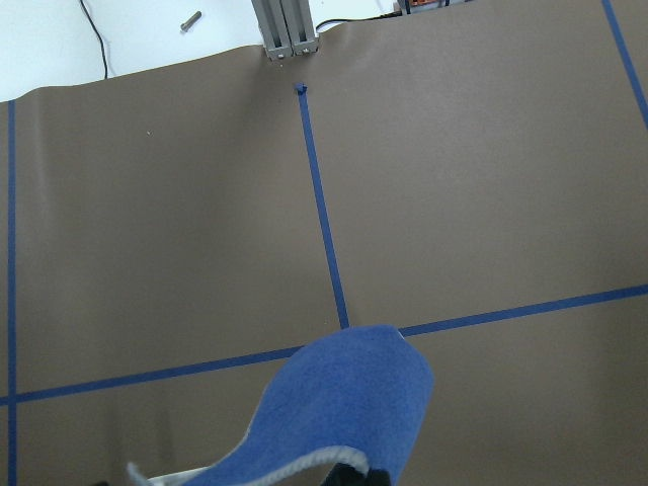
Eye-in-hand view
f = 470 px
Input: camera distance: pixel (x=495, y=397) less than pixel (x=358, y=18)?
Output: yes
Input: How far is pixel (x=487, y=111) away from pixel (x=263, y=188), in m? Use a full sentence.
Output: The 3D distance between pixel (x=487, y=111) and pixel (x=263, y=188) comes to 0.291 m.
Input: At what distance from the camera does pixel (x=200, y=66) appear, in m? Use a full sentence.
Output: Pixel (x=200, y=66) sits 0.630 m from the camera.
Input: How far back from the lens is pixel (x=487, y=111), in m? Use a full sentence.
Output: The range from the camera to pixel (x=487, y=111) is 0.574 m.
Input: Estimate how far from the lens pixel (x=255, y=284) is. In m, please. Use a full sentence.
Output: In camera coordinates, pixel (x=255, y=284) has a depth of 0.553 m.
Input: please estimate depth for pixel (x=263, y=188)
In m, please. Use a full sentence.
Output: The camera's distance to pixel (x=263, y=188) comes out to 0.580 m.
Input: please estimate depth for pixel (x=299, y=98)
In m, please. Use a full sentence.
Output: In this image, the depth of pixel (x=299, y=98) is roughly 0.604 m.
